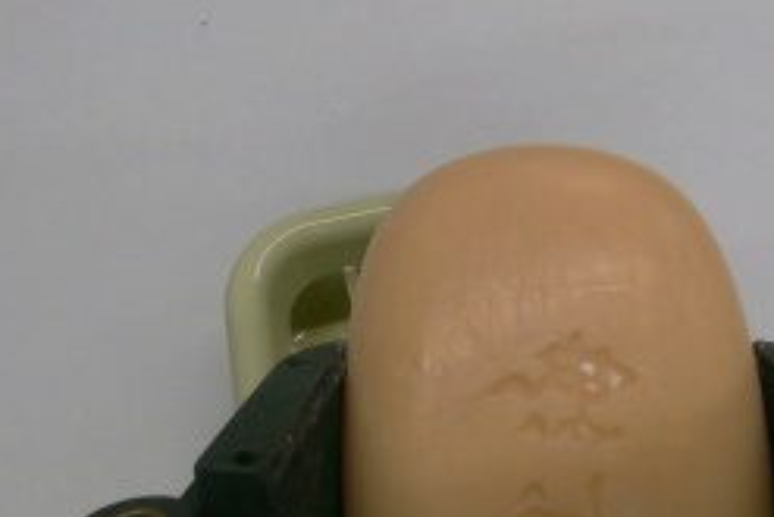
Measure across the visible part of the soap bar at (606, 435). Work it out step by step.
Physical size ≈ 5.2 cm
Opposite edges: (346, 435), (763, 435)
Size in the image = 763 − 346 = 417 px
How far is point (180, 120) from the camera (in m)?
0.190
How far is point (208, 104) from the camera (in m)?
0.192
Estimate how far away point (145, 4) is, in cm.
20.5
